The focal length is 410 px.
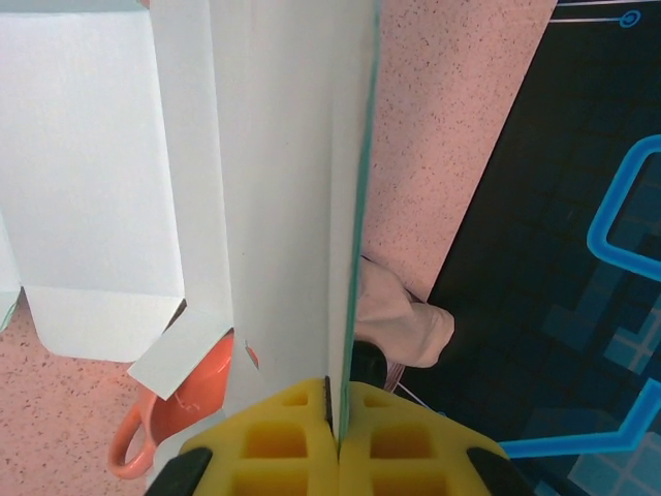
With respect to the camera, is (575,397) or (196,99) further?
(575,397)

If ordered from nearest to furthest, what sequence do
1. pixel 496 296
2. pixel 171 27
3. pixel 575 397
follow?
pixel 171 27 < pixel 575 397 < pixel 496 296

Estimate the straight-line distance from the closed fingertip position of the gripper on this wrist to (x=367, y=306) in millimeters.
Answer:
324

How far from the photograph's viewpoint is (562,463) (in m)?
0.415

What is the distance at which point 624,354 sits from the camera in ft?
1.277

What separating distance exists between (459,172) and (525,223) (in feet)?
0.320

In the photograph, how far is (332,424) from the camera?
0.230 ft

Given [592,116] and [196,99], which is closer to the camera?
[196,99]

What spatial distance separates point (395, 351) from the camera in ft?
1.607

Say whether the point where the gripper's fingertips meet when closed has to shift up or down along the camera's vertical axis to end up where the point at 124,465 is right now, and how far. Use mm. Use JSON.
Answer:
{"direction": "down", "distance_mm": 118}

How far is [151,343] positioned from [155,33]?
0.512 feet

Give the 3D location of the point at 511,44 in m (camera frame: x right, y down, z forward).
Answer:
(0.204, -0.235, 0.454)

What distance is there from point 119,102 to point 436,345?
17.38 inches

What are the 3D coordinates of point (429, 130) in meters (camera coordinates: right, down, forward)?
(0.103, -0.129, 0.427)

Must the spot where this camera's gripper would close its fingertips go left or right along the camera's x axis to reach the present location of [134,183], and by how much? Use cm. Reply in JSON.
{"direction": "left", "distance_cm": 9.9}

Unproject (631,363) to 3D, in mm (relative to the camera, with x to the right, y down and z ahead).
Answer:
(288, 107, 385)

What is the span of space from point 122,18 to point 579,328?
46.4cm

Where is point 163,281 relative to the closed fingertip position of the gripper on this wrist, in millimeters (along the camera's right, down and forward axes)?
(-92, -19, 123)

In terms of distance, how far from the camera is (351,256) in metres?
0.067

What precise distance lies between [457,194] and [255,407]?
46.6 cm

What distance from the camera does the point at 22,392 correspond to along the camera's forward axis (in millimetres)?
283

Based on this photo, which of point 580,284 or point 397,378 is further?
point 397,378

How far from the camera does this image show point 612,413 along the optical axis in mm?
390

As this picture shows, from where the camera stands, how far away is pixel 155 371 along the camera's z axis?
0.191 meters

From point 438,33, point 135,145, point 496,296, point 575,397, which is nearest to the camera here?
point 135,145

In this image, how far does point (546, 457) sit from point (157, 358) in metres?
0.423

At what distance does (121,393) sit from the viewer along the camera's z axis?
1.080ft
